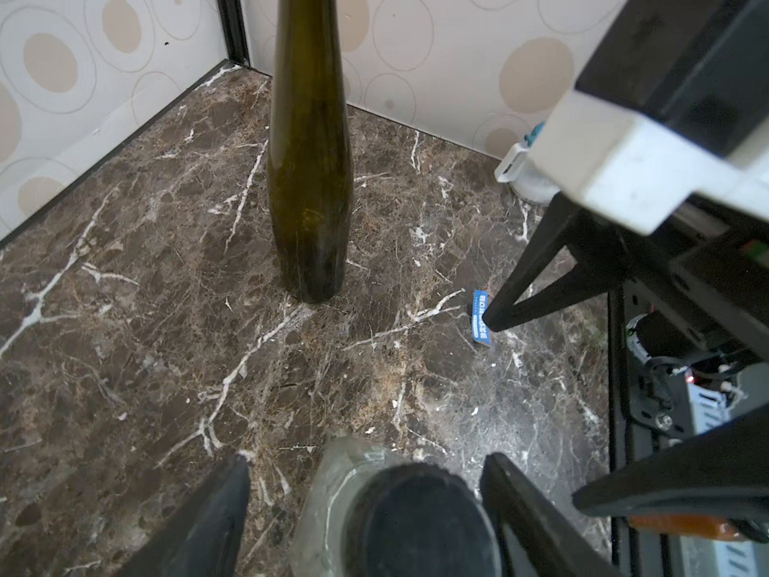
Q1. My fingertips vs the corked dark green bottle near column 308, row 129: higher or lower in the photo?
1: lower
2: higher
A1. 1

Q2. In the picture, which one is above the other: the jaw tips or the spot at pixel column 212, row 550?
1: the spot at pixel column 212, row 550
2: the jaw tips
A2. 2

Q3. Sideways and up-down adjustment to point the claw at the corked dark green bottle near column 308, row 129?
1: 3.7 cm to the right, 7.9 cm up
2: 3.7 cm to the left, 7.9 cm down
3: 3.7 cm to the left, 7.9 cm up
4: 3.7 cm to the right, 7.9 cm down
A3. 3

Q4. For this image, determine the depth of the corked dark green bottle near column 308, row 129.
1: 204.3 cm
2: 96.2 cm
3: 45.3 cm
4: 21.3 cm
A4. 4

